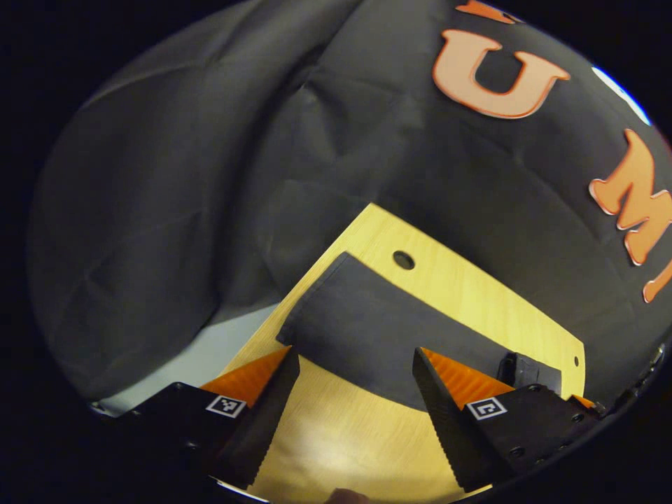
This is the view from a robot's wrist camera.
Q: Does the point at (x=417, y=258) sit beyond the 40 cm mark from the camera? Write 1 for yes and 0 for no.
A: 1
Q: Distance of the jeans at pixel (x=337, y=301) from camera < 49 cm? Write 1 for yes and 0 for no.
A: 1
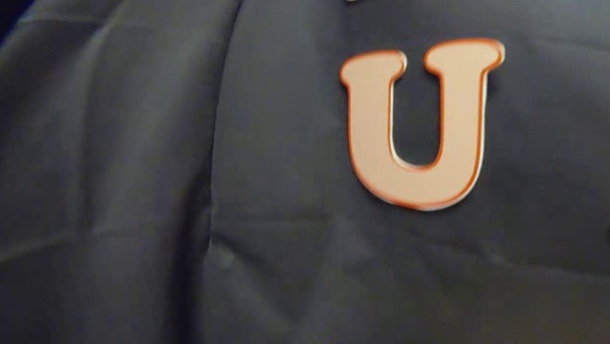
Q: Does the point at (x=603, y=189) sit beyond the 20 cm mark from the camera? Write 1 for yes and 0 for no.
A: 1
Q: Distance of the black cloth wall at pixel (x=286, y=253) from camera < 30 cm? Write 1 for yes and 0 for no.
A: 0
